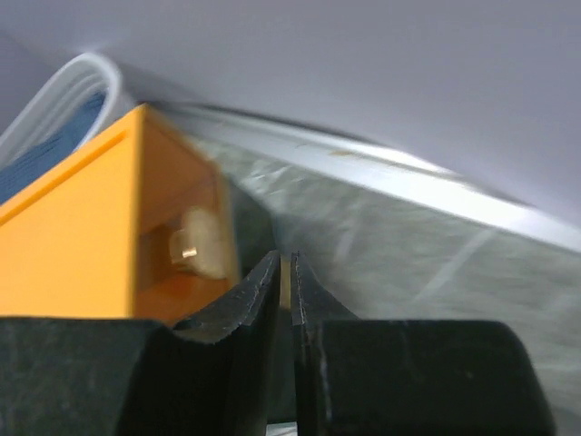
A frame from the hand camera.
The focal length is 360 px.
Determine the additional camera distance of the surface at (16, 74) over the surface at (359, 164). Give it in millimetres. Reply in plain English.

I'd say 252 mm.

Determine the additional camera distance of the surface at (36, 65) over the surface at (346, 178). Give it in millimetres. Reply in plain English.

I'd say 273 mm.

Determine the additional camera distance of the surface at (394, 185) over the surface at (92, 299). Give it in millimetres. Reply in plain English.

I'd say 129 mm.

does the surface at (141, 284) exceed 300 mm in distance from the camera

no

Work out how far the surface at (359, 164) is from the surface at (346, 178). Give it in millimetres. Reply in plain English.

I'd say 19 mm.

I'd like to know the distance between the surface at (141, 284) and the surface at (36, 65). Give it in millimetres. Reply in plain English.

Somewhere around 623 mm.

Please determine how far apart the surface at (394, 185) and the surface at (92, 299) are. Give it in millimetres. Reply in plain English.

Straight line: 213 mm.

